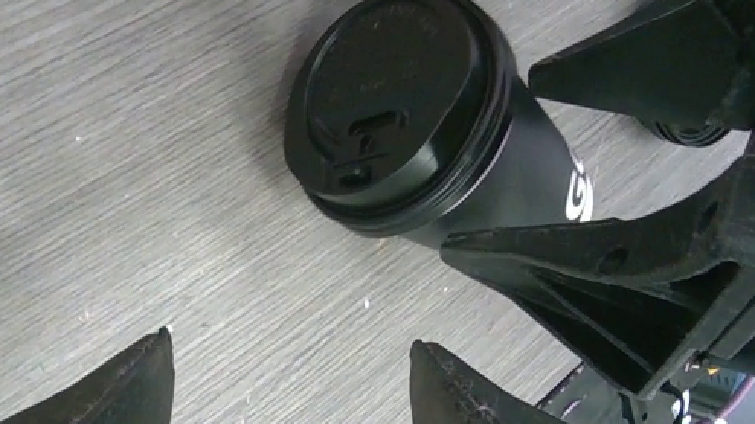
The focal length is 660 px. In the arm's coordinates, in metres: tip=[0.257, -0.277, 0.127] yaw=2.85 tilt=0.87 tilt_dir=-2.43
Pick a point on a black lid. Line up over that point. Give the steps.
Black lid: at (397, 107)
Spot straight below the gripper: (130, 274)
Offset right in the picture: about 0.072 m
Offset up in the picture: about 0.059 m
Picture right, in the arm's axes = (cos(yaw), sin(yaw)) = (cos(2.85), sin(2.85)) = (-0.958, 0.287)
Picture up, in the arm's axes = (-sin(yaw), cos(yaw)) = (-0.287, -0.958)
Move = offset right * picture right + offset up * picture up = 0.072 * (-0.958, 0.287) + 0.059 * (-0.287, -0.958) = (-0.086, -0.036) m
Goal = tip + move = (0.257, -0.277) + (-0.086, -0.036) = (0.171, -0.313) m
Distance to move = sqrt((-0.086)^2 + (-0.036)^2) = 0.093 m
Lined up before the move (within 0.02 m)? 0.093 >= 0.02, so no
